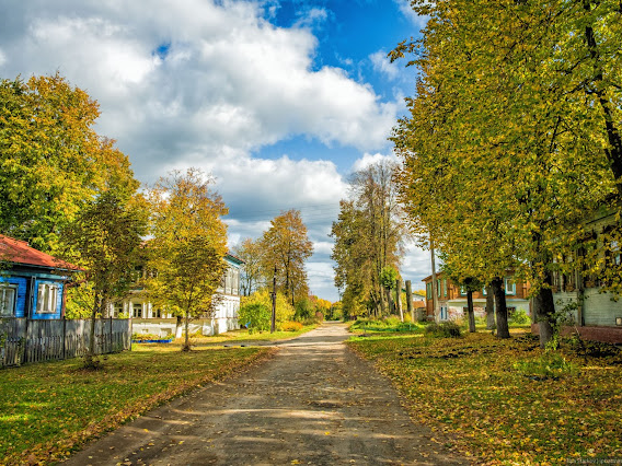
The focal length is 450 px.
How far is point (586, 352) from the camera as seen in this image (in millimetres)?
13519

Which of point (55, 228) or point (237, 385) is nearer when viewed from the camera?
point (237, 385)

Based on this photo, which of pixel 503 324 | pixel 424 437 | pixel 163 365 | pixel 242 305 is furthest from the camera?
pixel 242 305

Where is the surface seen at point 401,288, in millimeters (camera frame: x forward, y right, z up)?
(47767, 9517, -5831)

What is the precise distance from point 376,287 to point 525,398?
129ft

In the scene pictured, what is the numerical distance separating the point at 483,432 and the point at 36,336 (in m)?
16.7

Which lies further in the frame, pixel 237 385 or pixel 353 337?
pixel 353 337

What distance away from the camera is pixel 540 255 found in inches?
475

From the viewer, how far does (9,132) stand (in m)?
26.8

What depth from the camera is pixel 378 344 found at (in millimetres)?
25416

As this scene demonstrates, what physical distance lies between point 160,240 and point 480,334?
2186 cm

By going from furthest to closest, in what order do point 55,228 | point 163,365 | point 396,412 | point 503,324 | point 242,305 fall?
1. point 242,305
2. point 55,228
3. point 503,324
4. point 163,365
5. point 396,412

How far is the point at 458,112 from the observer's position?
1453 cm

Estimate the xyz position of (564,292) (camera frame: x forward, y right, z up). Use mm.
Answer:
(20250, 11322, -2669)

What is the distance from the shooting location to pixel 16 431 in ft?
24.7

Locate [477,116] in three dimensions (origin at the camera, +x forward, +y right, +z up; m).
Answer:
(11.84, 4.36, 3.04)

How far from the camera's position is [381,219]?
145 ft

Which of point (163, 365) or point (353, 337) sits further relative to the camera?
point (353, 337)

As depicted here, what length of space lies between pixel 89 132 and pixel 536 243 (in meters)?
27.8

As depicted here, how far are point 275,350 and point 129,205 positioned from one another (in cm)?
1591

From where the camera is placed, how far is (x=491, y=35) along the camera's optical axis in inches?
465

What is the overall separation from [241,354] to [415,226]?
33.2 ft

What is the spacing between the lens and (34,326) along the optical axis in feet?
56.6
